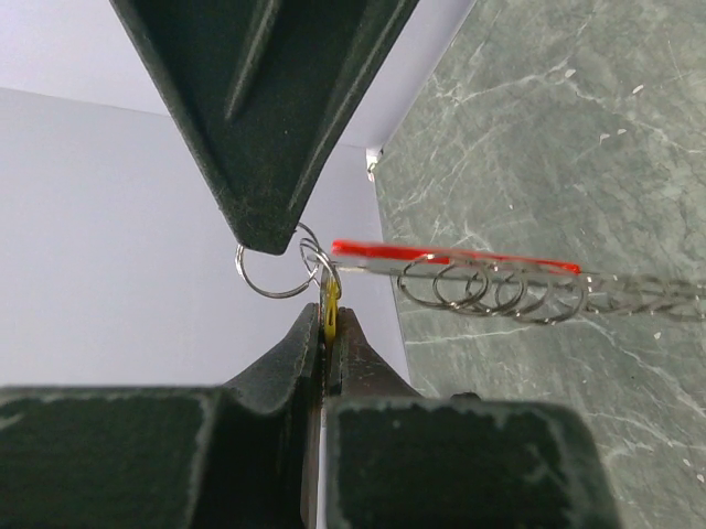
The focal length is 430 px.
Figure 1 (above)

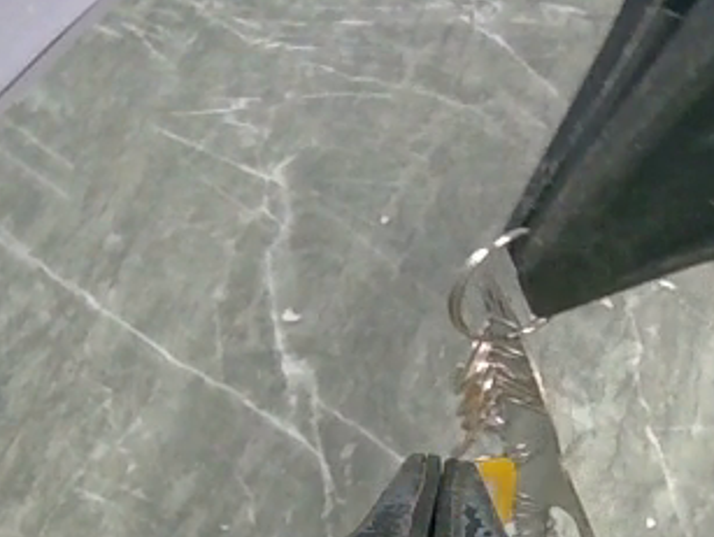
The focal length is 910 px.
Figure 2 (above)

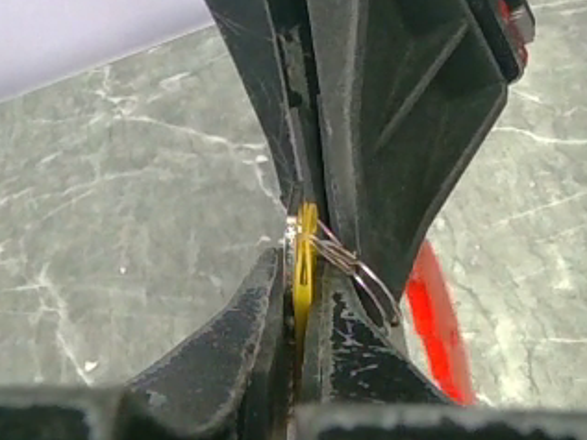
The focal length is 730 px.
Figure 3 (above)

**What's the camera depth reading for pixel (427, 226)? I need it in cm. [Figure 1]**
60.7 cm.

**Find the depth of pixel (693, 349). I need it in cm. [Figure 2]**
40.8 cm.

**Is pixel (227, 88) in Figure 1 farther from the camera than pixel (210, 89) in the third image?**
No.

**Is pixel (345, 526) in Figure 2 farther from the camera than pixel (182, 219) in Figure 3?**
No.

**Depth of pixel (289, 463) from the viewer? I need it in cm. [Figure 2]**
40.9 cm.

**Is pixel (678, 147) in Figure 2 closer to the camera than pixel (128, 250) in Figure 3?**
Yes.

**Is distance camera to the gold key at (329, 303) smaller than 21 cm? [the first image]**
Yes.

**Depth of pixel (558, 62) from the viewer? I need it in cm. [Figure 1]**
40.2 cm.

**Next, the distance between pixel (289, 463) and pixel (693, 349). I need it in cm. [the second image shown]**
19.3 cm.

